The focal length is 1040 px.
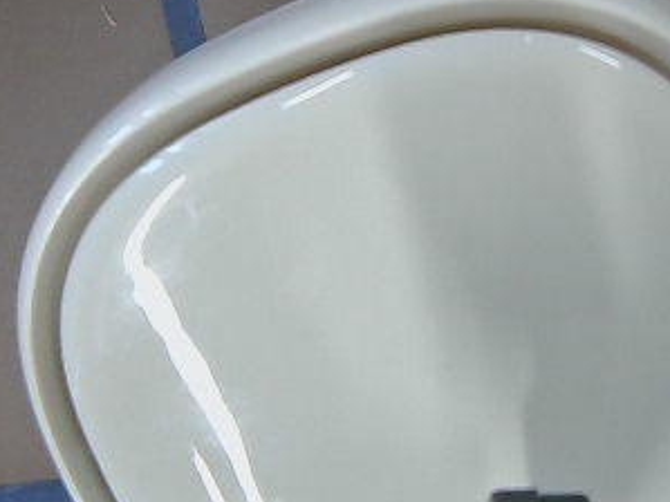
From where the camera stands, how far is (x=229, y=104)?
0.156 meters

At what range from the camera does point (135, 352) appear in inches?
6.73

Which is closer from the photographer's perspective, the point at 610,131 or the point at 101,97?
the point at 610,131

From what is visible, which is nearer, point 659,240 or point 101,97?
point 659,240

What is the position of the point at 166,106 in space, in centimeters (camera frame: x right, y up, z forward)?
(-2.4, 2.1, 15.5)

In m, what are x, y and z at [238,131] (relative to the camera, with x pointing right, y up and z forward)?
(-0.014, 0.018, 0.155)

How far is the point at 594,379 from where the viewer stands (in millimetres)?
164

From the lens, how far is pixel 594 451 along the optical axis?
0.168 metres

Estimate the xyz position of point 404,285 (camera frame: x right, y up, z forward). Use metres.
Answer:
(0.011, -0.005, 0.163)

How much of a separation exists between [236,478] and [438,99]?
0.073 meters

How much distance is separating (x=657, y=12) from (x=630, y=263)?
0.039 metres

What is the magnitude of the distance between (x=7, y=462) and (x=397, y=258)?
22.5cm

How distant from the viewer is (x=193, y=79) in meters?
0.154

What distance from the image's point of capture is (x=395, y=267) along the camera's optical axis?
0.162m

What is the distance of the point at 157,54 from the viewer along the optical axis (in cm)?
29.3

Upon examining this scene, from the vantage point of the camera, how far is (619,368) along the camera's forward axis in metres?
0.162

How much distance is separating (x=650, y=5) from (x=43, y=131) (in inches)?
8.20

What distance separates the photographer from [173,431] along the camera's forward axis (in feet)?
0.577

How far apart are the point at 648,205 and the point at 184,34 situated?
0.172m

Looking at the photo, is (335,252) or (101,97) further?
(101,97)

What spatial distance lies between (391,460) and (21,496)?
209 millimetres
